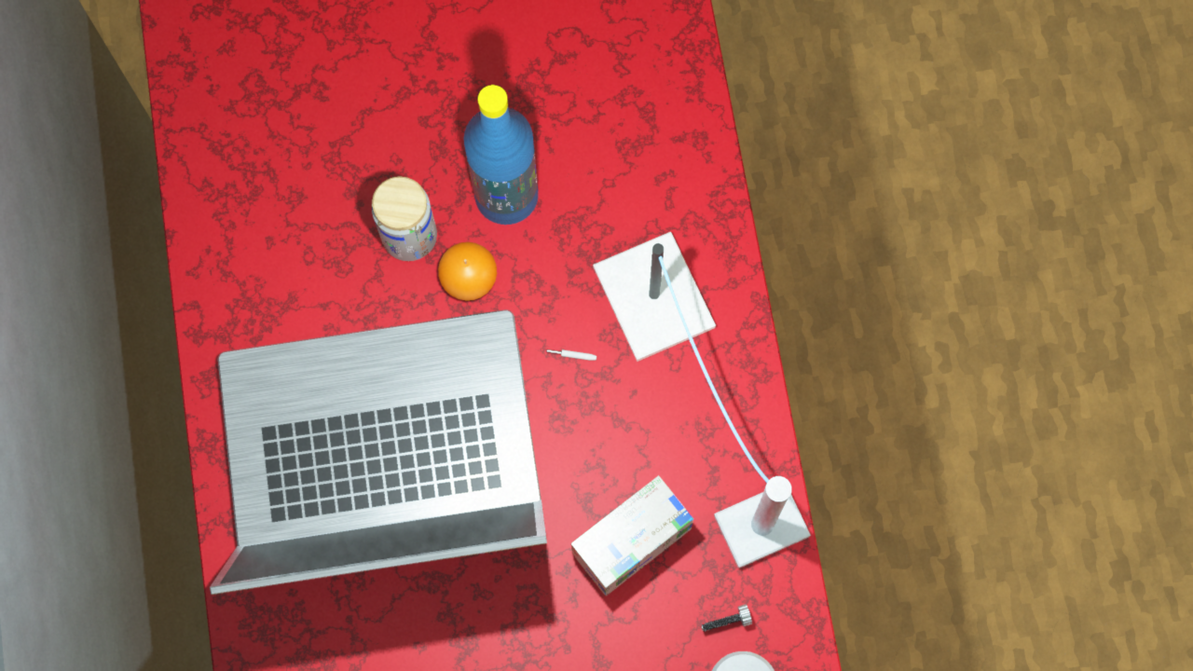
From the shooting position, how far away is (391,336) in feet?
7.46

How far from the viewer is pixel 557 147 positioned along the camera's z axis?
2.35 metres

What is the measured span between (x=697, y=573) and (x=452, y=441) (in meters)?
0.32

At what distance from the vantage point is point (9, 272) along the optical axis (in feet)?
6.57

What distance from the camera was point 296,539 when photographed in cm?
220.0

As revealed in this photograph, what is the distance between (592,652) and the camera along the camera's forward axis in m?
2.19

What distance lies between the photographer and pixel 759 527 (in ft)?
7.12

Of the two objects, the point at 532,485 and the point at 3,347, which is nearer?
the point at 3,347

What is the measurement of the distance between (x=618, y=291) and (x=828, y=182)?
105.3 cm

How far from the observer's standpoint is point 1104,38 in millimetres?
3320

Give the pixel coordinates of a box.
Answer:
[632,535]

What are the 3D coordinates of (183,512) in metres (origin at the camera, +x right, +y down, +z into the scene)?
(-0.579, 0.247, 2.745)

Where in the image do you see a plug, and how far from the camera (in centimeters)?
(573, 354), 227.3 centimeters

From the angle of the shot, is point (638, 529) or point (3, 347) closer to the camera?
point (3, 347)

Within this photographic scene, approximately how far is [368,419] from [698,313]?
400mm

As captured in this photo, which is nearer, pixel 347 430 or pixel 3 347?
pixel 3 347

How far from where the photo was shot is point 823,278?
321.1cm

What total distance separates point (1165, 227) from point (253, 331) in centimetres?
164.6

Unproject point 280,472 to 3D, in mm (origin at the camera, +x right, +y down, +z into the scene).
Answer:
(-360, 156, 2233)
